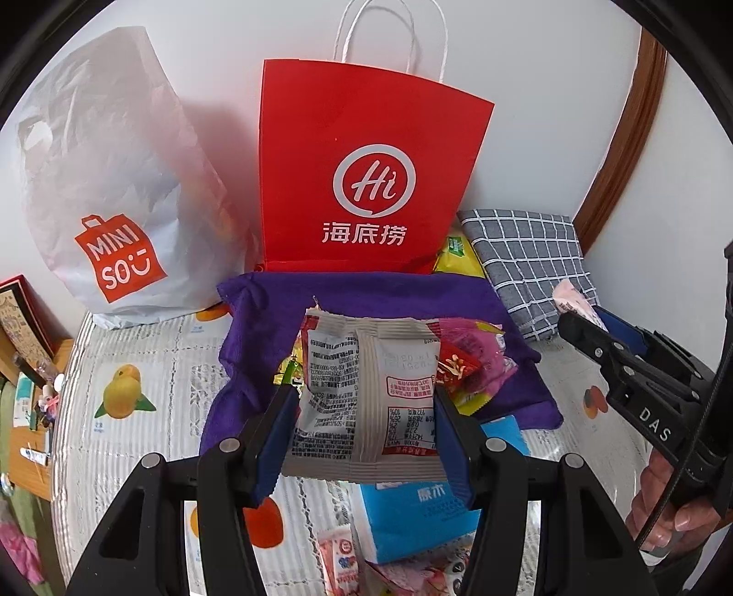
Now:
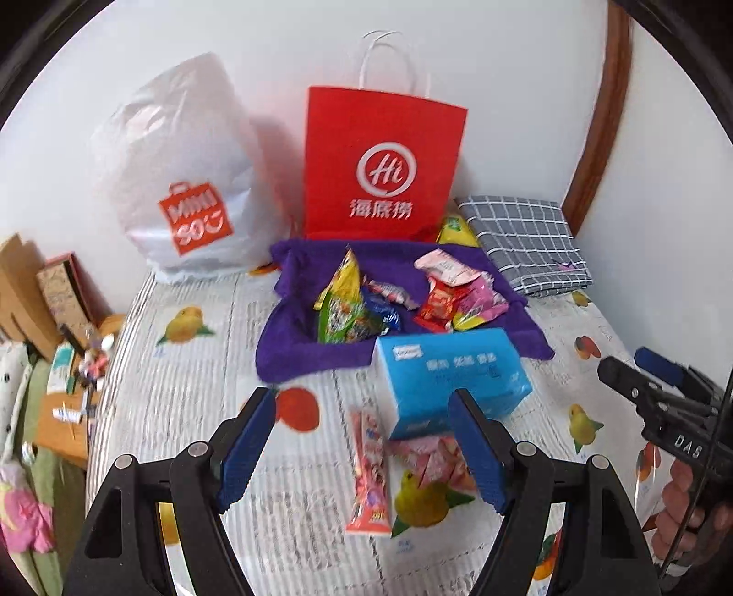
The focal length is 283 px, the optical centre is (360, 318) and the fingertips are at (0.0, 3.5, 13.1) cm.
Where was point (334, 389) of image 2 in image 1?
[299, 496]
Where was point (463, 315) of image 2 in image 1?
[467, 394]
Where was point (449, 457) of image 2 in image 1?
[434, 591]
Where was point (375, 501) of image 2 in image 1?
out of view
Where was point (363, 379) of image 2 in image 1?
[335, 484]
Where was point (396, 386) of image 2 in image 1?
[374, 523]
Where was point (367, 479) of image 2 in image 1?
out of view
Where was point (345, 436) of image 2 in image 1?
[314, 552]
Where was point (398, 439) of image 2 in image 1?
[377, 565]
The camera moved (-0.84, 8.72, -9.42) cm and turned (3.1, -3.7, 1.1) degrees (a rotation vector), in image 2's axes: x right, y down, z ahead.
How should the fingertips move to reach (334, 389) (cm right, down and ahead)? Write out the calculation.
In image 1: (299, 496)
Lens distortion: too large to triangulate
Estimated depth ≈ 28.9 cm
Right of the camera ≈ -2.8 cm
Down from the camera ≈ 7.5 cm
Offset = (right, down, depth) − fingertips = (-2.8, 7.5, 28.9) − (0.0, 3.5, 13.1) = (-2.8, 4.0, 15.8) cm
Between the fingers? no
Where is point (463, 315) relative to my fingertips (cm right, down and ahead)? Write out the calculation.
In image 1: (467, 394)
Lens distortion: small
Corrected for the turn = (467, 394) rotated by (-3.1, 3.7, -1.1) degrees = (492, 411)
Disparity in y = 411 − 315 = 96 px
Pixels from centre = 411 − 318 = 93 px
Depth = (focal length × move down − pixels from centre × move ahead) ÷ disparity = (283 × 8.72 − 93 × (-9.42)) ÷ 96 = (2467.76 − (-876.06)) ÷ 96 = 3343.82 ÷ 96 = 34.8 cm
Right of the camera ≈ 13.3 cm
Down from the camera ≈ -0.4 cm
Offset = (right, down, depth) − fingertips = (13.3, -0.4, 34.8) − (0.0, 3.5, 13.1) = (13.3, -3.9, 21.7) cm
Between the fingers? no
